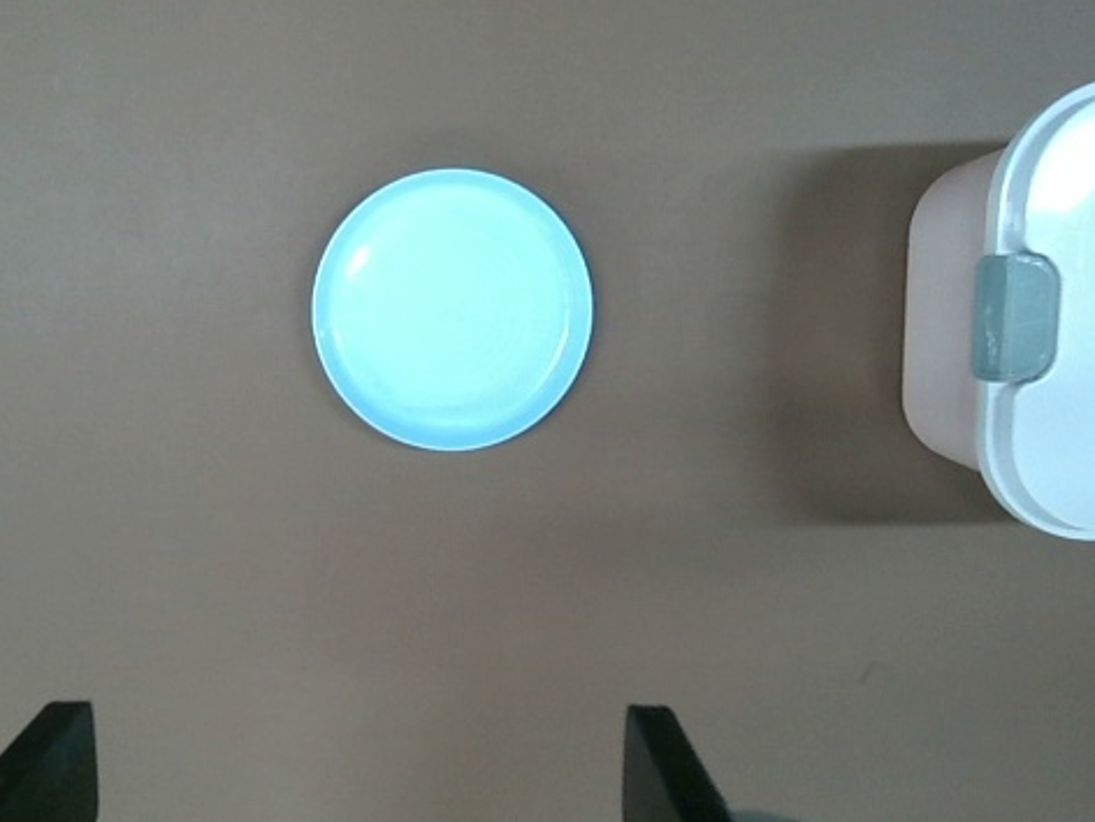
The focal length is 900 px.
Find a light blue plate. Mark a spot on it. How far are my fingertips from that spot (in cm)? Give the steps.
Where the fingertips would meet: pixel (359, 756), depth ≈ 16.4 cm
Light blue plate: pixel (451, 312), depth ≈ 61.3 cm
Forward = object depth - fingertip depth = 61.3 - 16.4 = 44.9 cm
Right of the fingertips ≈ 3.4 cm
Down from the fingertips ≈ -13.3 cm
Distance = sqrt(forward^2 + right^2 + down^2) = sqrt(44.9^2 + 3.4^2 + (-13.3)^2) = 47.0 cm
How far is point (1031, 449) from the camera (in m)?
0.466
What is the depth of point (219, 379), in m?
0.627
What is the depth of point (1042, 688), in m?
0.643
